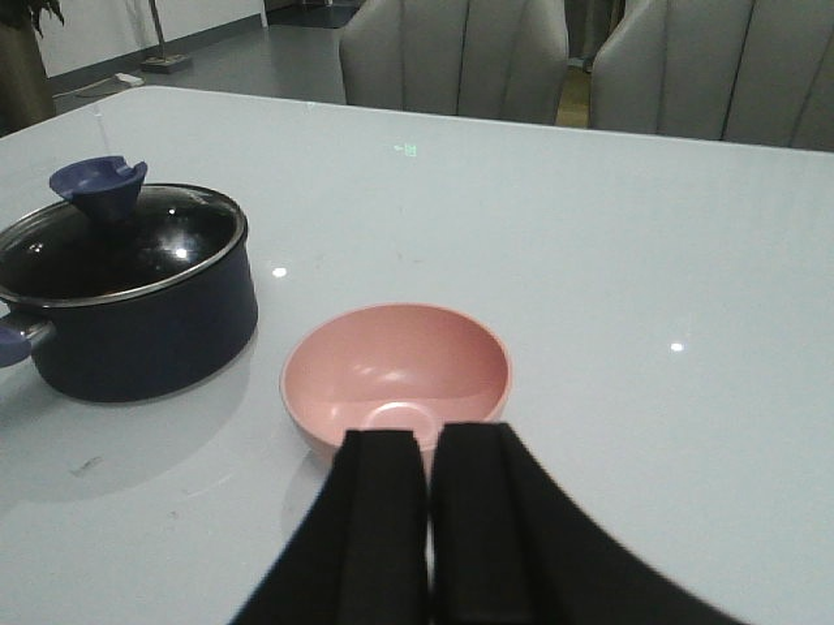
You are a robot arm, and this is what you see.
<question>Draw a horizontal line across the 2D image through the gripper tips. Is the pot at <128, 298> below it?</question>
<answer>nope</answer>
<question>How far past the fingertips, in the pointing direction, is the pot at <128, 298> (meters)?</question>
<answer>0.266 m</answer>
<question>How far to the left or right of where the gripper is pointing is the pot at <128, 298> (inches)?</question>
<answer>left by 6.9 in</answer>
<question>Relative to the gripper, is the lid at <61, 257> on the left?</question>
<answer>yep</answer>
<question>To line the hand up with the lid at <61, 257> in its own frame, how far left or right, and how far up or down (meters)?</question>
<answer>left by 0.236 m, then down by 0.053 m</answer>
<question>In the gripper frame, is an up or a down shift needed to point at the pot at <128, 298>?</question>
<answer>down</answer>
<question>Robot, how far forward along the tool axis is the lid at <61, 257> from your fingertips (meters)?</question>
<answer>0.308 m</answer>
